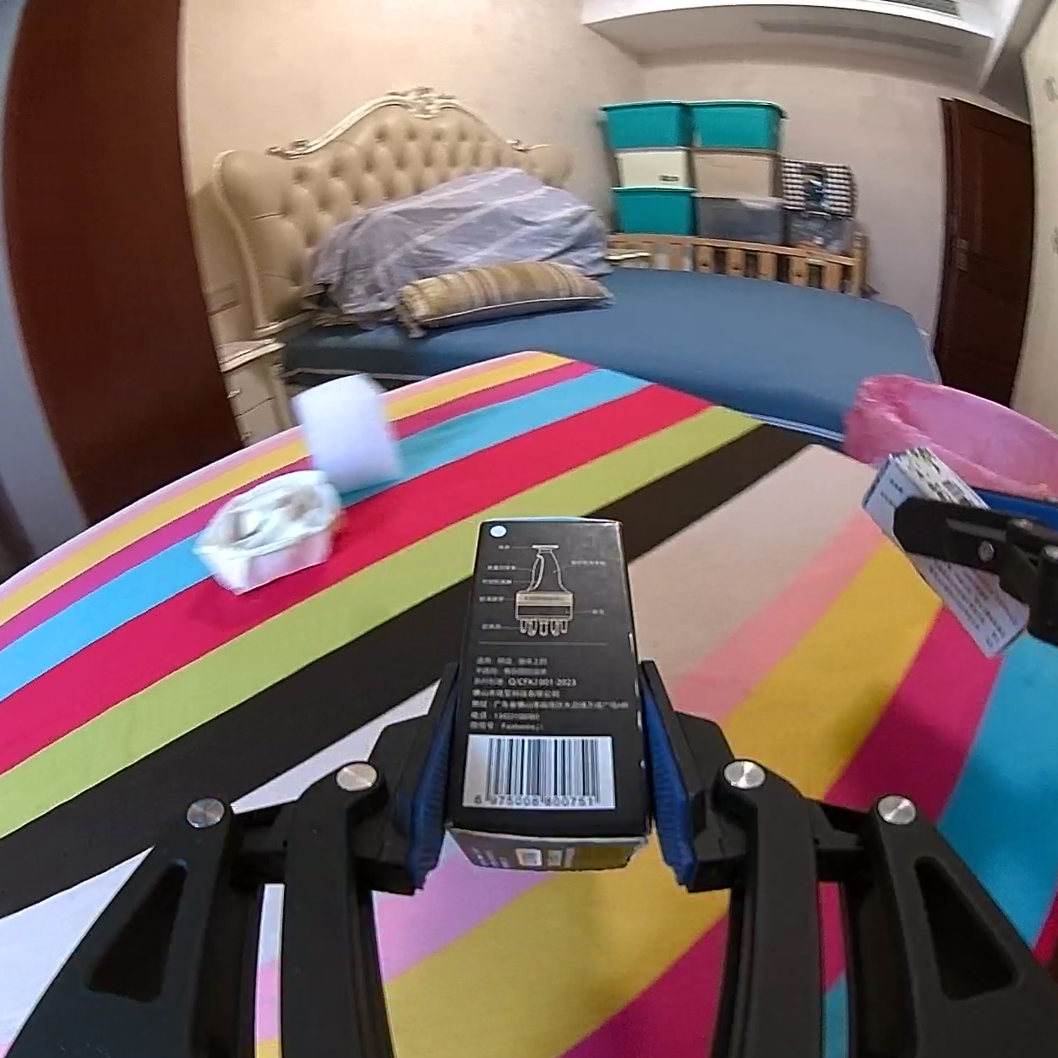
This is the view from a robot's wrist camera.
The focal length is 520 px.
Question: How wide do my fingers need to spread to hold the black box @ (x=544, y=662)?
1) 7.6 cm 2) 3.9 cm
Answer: 2

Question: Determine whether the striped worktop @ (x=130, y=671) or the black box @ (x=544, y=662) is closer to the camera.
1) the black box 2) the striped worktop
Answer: 1

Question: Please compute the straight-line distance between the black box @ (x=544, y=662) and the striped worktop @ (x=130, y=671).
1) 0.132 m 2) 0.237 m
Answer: 2

